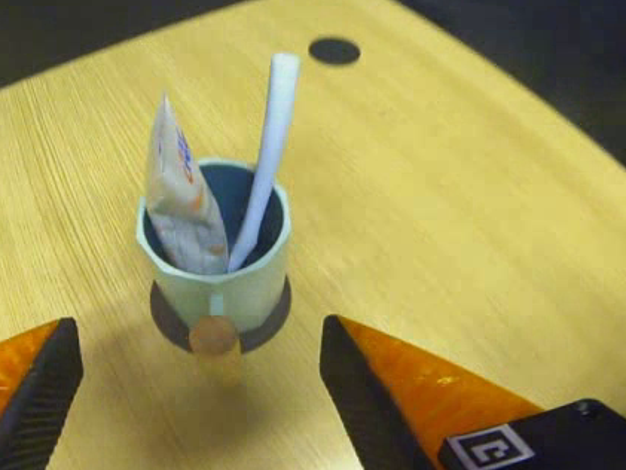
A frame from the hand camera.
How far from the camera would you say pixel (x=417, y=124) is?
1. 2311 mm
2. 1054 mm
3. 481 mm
3

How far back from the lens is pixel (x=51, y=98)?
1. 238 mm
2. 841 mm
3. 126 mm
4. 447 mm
4

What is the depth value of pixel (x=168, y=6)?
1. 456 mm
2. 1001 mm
1

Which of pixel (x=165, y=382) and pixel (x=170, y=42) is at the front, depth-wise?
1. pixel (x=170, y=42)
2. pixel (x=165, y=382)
2

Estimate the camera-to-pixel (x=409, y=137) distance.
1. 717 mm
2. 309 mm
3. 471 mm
3

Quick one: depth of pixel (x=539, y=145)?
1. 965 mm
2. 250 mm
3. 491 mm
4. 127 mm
3

